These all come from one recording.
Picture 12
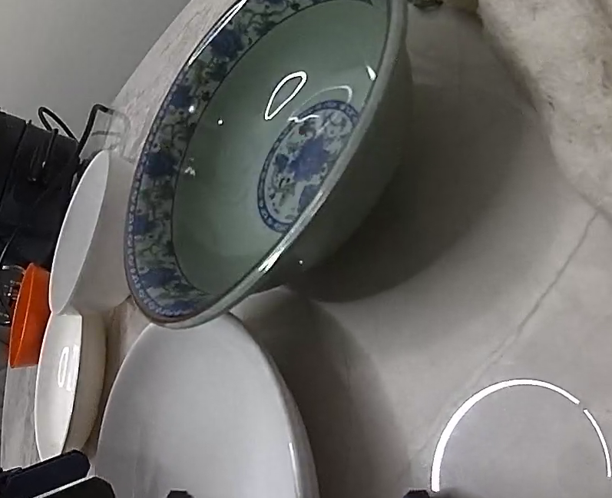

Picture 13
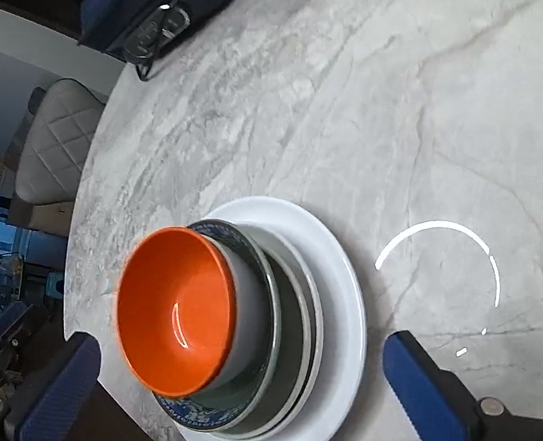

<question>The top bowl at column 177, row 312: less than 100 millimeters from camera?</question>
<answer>No</answer>
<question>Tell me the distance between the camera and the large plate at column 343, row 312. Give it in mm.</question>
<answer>The large plate at column 343, row 312 sits about 202 millimeters away.</answer>
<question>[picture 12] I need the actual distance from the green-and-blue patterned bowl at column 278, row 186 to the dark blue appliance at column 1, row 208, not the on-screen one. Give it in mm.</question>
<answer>That's roughly 447 millimeters.</answer>
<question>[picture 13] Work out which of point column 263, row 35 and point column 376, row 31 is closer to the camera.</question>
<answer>Closer: point column 376, row 31</answer>
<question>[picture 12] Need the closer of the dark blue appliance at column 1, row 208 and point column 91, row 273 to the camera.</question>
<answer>Should be point column 91, row 273.</answer>
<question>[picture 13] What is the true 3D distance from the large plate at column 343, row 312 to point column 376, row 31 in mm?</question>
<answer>Best guess: 239 millimeters.</answer>
